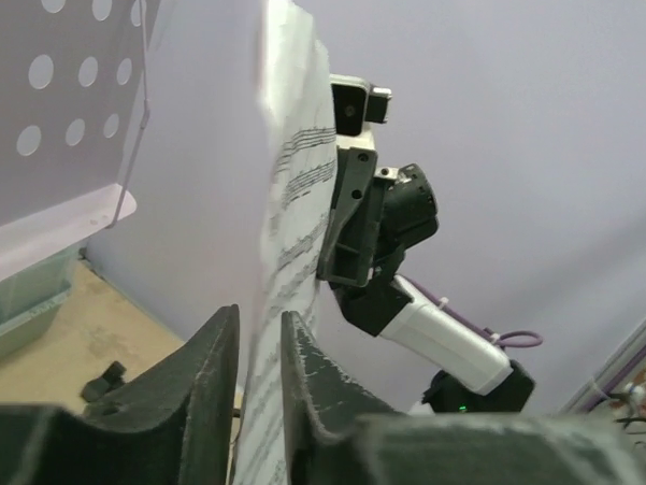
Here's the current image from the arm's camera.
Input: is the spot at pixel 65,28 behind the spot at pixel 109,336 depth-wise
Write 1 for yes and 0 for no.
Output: 0
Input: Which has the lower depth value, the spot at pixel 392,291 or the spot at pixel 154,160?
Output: spot at pixel 392,291
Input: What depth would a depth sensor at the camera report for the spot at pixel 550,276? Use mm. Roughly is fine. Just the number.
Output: 776
